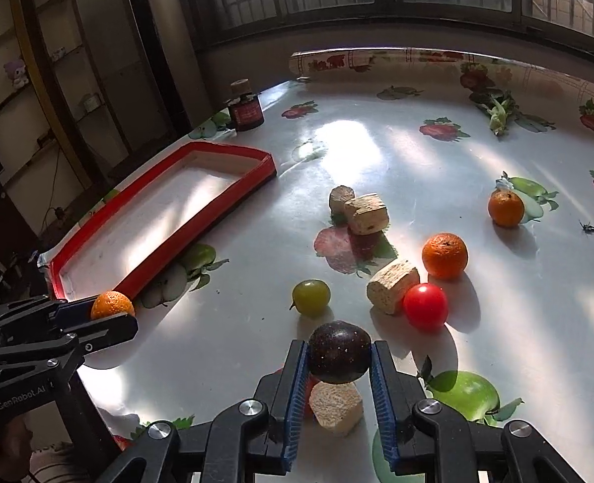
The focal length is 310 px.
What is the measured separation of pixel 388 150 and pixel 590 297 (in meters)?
0.292

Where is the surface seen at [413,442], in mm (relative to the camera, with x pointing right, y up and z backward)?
(29, -51, -62)

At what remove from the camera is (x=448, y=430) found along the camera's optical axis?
0.059 metres

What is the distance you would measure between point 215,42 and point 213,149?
6.500 feet

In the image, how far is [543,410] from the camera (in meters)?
0.124

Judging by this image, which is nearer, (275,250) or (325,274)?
(325,274)

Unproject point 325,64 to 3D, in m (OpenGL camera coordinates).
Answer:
(0.050, 0.396, -0.598)

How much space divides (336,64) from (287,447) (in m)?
0.686

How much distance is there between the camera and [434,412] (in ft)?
0.218

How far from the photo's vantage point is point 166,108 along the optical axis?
1827 millimetres

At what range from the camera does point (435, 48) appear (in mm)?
1064

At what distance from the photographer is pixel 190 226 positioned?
303mm

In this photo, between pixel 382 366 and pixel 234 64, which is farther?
pixel 234 64

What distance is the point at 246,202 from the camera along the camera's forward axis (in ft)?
1.162

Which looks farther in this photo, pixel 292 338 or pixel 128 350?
pixel 128 350

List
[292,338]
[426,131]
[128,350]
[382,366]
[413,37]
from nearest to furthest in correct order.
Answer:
[382,366]
[292,338]
[128,350]
[426,131]
[413,37]

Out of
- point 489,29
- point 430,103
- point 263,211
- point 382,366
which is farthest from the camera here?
point 489,29

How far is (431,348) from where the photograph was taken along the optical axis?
0.182m

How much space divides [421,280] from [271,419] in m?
0.185

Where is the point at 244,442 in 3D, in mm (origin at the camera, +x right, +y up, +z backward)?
(-15, -48, -62)

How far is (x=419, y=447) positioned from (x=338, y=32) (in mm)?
1691

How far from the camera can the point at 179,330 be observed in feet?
0.798

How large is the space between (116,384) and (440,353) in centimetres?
26.6
